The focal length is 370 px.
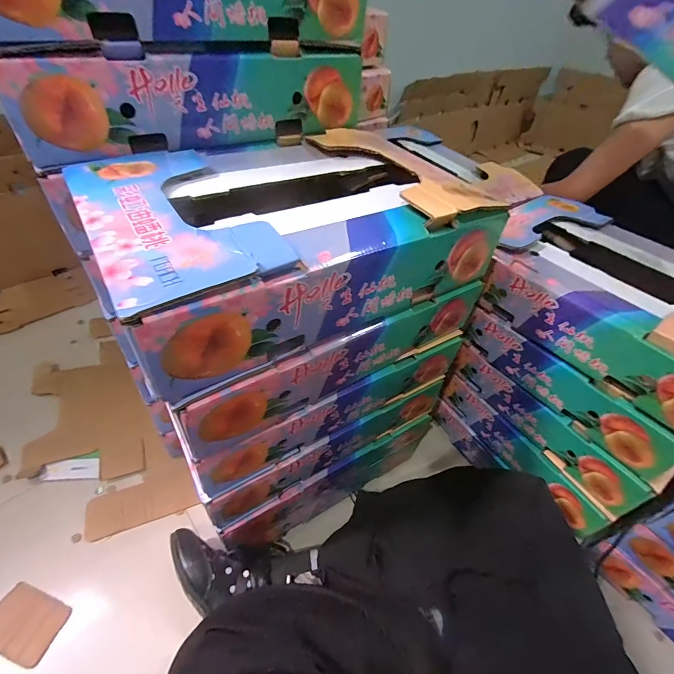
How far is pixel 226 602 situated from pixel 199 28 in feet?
2.348

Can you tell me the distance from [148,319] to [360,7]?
1.509 feet

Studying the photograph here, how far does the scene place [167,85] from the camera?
0.386 meters

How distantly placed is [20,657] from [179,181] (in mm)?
696

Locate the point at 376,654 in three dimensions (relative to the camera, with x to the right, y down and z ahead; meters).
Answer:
(0.052, 0.423, 0.490)

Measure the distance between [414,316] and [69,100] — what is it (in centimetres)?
41.0

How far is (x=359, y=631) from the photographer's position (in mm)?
503

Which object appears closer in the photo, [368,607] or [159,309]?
[159,309]

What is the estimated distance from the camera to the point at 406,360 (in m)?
0.507

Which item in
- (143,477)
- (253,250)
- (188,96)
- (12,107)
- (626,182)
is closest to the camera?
(253,250)

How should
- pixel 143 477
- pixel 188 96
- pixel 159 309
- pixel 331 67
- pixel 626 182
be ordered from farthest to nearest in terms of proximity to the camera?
1. pixel 626 182
2. pixel 143 477
3. pixel 331 67
4. pixel 188 96
5. pixel 159 309

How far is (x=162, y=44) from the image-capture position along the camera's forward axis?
0.365 metres

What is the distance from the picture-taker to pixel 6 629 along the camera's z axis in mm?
547

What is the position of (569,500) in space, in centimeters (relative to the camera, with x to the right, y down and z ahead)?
(39.2, 27.5, 62.1)

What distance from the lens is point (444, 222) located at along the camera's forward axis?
357 millimetres

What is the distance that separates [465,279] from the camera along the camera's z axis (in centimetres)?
45.6

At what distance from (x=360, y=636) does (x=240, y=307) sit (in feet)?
1.621

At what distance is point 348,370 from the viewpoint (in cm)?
42.5

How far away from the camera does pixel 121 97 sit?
370 mm

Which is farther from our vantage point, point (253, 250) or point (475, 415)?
point (475, 415)

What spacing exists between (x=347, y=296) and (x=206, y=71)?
0.972 ft

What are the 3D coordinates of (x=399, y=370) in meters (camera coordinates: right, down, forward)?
(0.086, 0.046, 0.508)

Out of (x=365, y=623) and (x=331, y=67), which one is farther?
(x=365, y=623)
